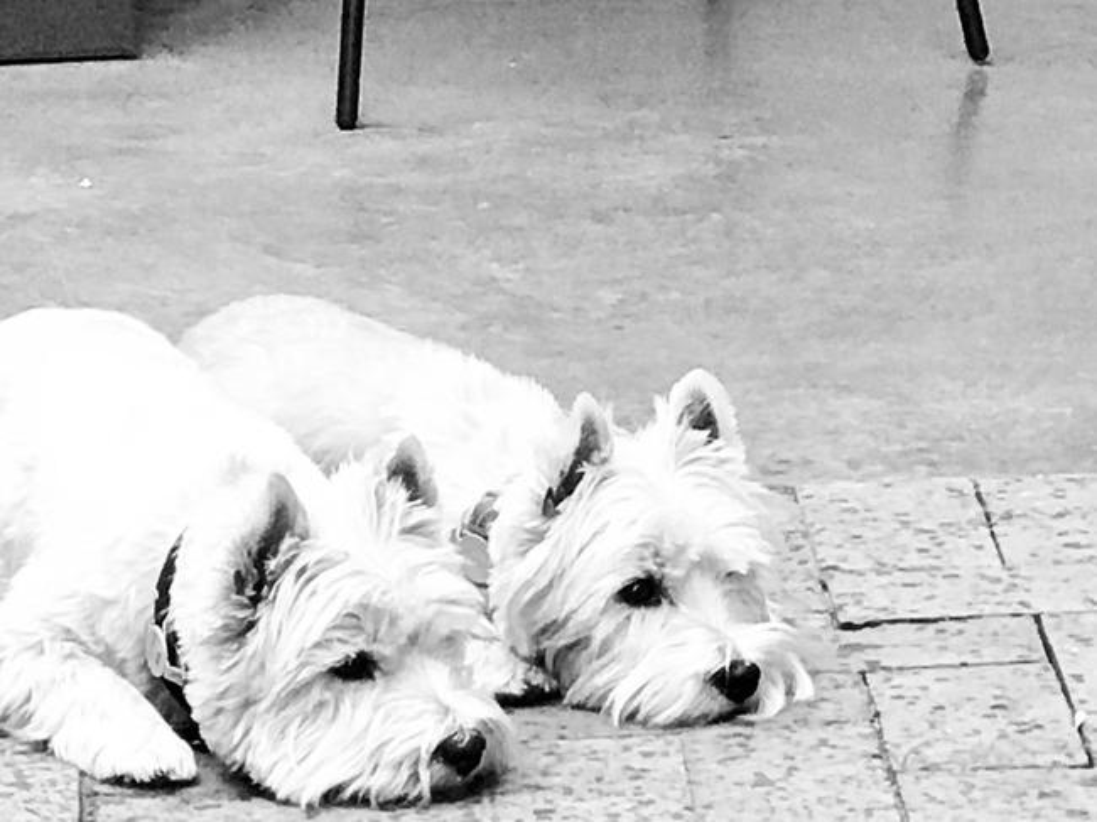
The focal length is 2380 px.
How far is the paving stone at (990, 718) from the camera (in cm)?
359.2
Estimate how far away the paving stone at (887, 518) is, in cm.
430.1
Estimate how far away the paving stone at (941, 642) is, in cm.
384.2
